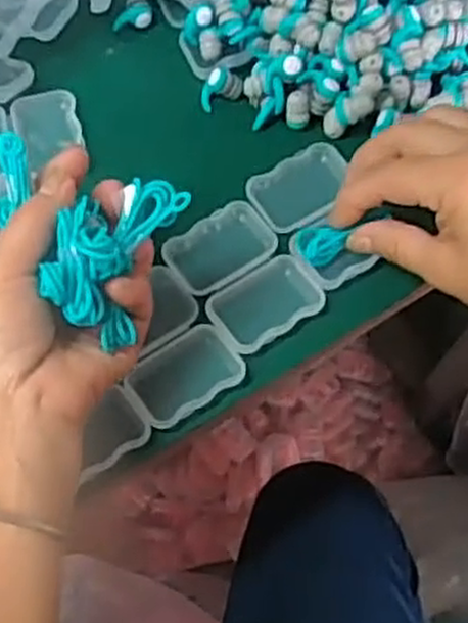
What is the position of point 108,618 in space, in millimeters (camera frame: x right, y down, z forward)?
(-137, 337, 838)

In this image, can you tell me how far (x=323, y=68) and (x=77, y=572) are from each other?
654 millimetres

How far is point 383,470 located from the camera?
3.632 ft

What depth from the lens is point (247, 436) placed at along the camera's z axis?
100.1 centimetres

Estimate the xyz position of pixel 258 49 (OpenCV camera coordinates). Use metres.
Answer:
(0.011, -0.146, 0.484)

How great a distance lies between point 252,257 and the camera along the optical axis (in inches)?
17.18

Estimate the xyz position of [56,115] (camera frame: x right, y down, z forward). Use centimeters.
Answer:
(-10.3, -11.1, 47.1)

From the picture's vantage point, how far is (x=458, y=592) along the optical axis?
1028 millimetres

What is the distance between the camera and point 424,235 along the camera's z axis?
40.0cm

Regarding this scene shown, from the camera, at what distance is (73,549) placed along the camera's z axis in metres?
0.934

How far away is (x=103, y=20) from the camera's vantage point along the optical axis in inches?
19.52

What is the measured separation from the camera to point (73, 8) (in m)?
0.484

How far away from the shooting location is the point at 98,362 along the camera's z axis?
33.4cm

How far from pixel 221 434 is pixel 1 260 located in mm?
689

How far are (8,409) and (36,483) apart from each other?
1.22 inches

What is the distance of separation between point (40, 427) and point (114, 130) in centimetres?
25.7

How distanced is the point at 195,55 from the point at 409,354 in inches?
27.01
